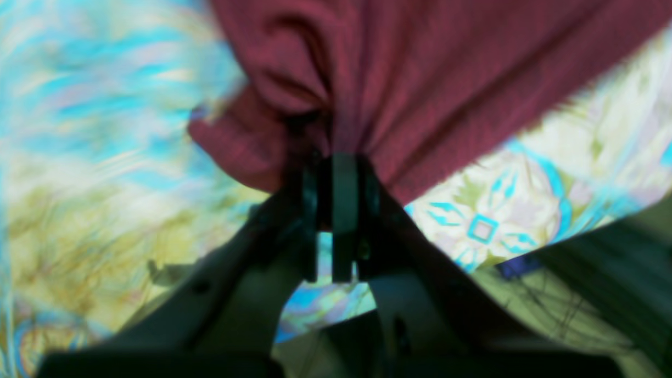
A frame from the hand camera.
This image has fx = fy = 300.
Less than 10 inches between the lens and the t-shirt seen at 420,73? (yes/no) Yes.
Less than 3.4 inches between the lens and the spot at pixel 1,127? (yes/no) No.
Less than 2.9 inches between the lens and the spot at pixel 355,94? (yes/no) No.
Less than 10 inches between the lens and the spot at pixel 229,223? (yes/no) Yes.
Less than 20 inches between the lens and the spot at pixel 361,305? (yes/no) Yes.
Less than 4 inches between the lens and the spot at pixel 31,342? (yes/no) No.
how far away is the spot at pixel 20,153 from the camera in this shot
Give it in inches. 5 inches.
What's the distance between the t-shirt seen at 420,73 and the spot at pixel 355,94, in inches? 1 inch.
